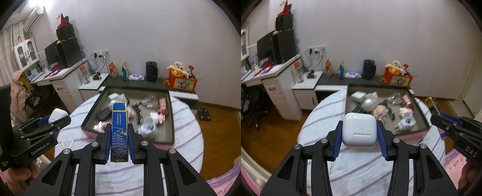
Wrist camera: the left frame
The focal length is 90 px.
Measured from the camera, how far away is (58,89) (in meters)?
1.028

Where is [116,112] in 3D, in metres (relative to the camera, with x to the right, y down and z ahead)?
(-0.003, 0.012, 0.118)

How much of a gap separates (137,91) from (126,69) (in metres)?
0.776

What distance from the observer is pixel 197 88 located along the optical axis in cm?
97.8

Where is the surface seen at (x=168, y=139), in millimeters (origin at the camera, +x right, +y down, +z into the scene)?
(150, 108, 238)

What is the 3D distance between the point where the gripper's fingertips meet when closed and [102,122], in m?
0.190

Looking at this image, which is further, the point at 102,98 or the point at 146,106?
the point at 102,98

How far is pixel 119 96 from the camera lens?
33.3 cm

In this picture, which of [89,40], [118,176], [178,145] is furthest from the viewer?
[89,40]

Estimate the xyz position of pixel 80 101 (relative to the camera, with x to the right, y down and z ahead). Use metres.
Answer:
(-0.531, -0.030, 1.213)

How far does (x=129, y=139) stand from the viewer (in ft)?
0.301

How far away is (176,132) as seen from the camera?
0.850 ft

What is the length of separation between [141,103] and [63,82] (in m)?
0.939

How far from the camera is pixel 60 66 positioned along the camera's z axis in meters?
1.124

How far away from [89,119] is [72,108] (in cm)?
110.5

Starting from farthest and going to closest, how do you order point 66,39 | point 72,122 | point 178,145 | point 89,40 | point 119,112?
point 89,40
point 66,39
point 72,122
point 178,145
point 119,112

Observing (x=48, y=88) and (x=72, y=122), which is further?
(x=48, y=88)

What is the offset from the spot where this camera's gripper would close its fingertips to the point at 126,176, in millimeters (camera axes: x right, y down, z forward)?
(20, 159, 62)

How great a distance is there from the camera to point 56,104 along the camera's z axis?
1674 millimetres

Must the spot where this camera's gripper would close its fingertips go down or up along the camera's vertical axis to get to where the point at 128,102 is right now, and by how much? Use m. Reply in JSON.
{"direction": "up", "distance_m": 0.041}

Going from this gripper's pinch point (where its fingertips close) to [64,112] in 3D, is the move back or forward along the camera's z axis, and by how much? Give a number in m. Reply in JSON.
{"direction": "forward", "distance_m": 0.031}

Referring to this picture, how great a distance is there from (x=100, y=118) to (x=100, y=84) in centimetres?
83.7

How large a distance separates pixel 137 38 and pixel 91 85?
0.814 meters

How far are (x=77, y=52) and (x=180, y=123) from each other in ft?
4.382

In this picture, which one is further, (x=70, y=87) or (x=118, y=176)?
(x=70, y=87)

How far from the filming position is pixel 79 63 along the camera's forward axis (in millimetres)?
1080

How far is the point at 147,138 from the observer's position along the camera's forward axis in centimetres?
23.5
